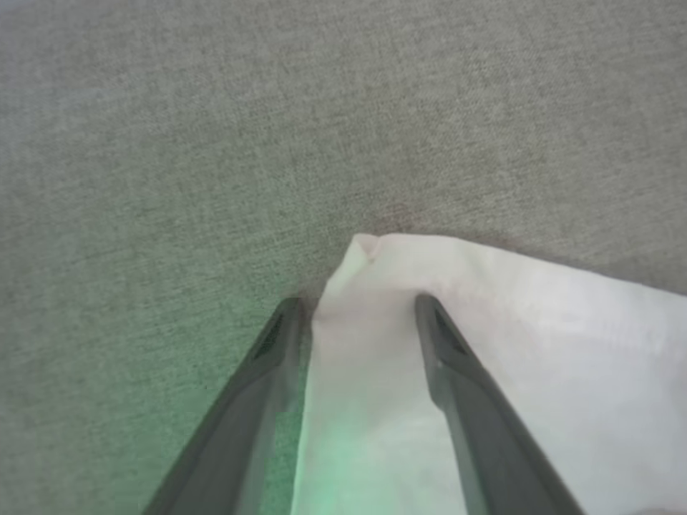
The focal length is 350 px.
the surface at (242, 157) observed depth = 0.10 m
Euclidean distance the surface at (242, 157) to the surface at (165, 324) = 0.05 m
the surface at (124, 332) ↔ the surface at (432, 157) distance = 0.11 m
